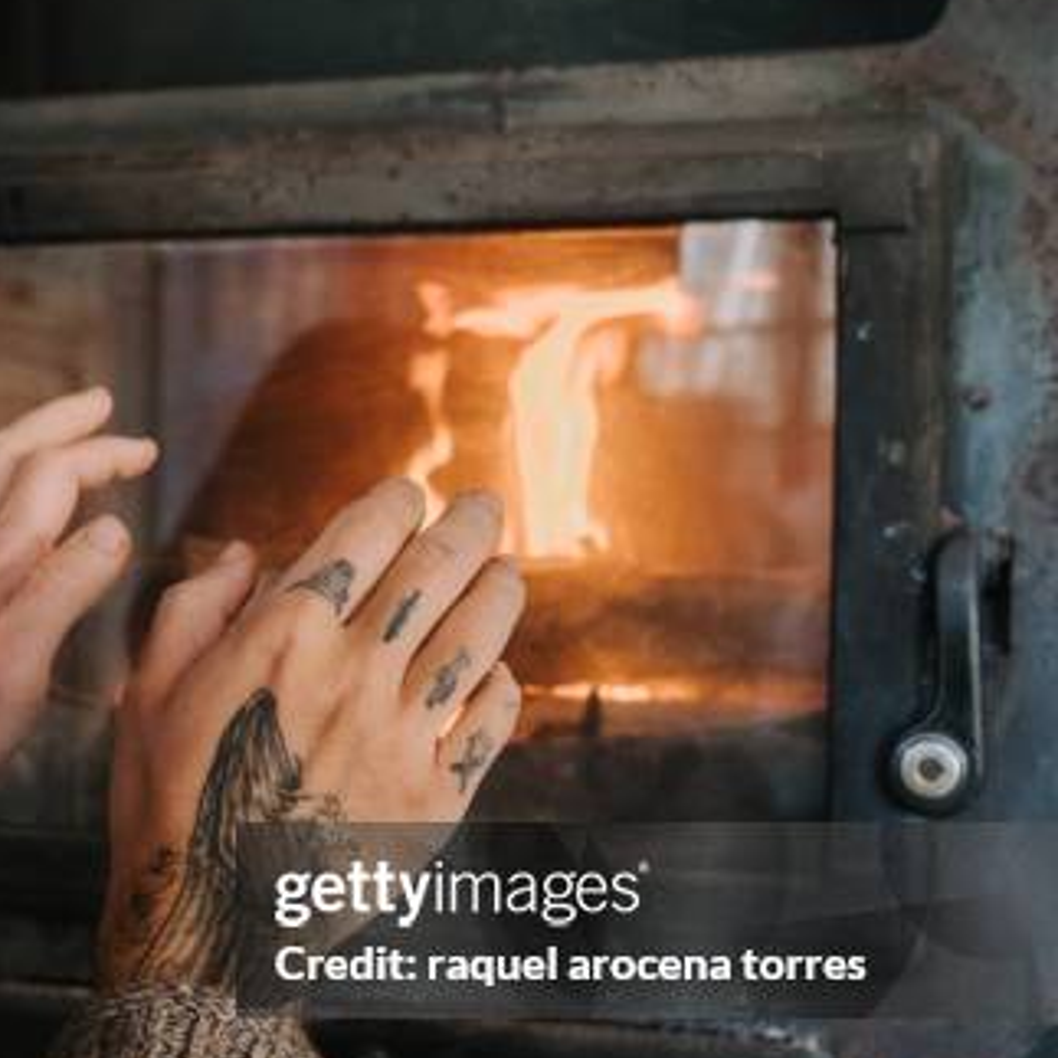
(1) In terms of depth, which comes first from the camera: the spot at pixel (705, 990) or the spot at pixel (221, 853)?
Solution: the spot at pixel (221, 853)
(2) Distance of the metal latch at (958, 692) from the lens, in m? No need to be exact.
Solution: roughly 1.13 m
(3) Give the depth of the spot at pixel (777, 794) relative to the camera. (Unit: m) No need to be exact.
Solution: roughly 1.19 m
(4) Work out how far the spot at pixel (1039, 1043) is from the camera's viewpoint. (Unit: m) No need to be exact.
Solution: roughly 1.14 m
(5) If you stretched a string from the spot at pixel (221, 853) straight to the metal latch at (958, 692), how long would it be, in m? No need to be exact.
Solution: roughly 0.33 m
